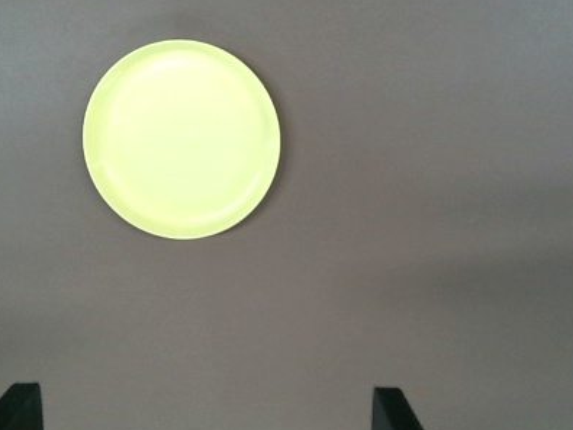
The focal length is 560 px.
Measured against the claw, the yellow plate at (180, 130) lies left.
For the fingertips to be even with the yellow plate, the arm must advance 0.385 m.
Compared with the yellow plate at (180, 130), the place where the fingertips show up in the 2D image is lower.
